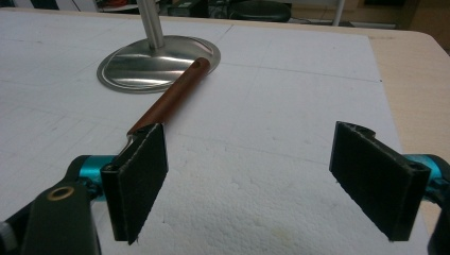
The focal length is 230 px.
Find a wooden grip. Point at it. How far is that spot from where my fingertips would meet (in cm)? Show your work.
Where the fingertips would meet: at (242, 140), depth ~ 11.2 cm
Wooden grip: at (161, 111), depth ~ 18.0 cm
Ahead = object depth - fingertip depth = 18.0 - 11.2 = 6.8 cm
Right of the fingertips ~ -5.8 cm
Down from the fingertips ~ -1.9 cm
Straight-line distance = sqrt(ahead**2 + right**2 + down**2) = sqrt(6.8**2 + (-5.8)**2 + (-1.9)**2) = 9.1 cm
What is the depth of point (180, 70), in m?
0.25
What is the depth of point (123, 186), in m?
0.07
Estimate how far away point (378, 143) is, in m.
0.08
